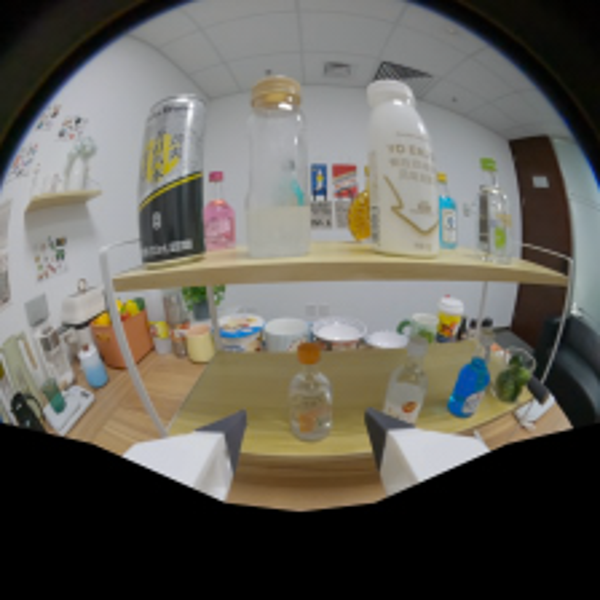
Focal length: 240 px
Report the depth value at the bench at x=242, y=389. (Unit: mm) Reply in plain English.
Along the camera's viewing axis, the bench at x=242, y=389 is 275 mm out.
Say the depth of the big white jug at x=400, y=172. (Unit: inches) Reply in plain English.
The camera sees the big white jug at x=400, y=172 at a depth of 4.8 in.
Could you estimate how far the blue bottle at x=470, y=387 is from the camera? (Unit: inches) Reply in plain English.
Along the camera's viewing axis, the blue bottle at x=470, y=387 is 7.0 in out.
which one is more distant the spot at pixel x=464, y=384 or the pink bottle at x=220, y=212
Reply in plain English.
Of the spot at pixel x=464, y=384 and the pink bottle at x=220, y=212, the more remote from the camera is the pink bottle at x=220, y=212.
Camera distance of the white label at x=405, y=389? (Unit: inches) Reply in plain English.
From the viewpoint of this photo, the white label at x=405, y=389 is 7.0 in away.
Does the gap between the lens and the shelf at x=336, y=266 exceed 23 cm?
no
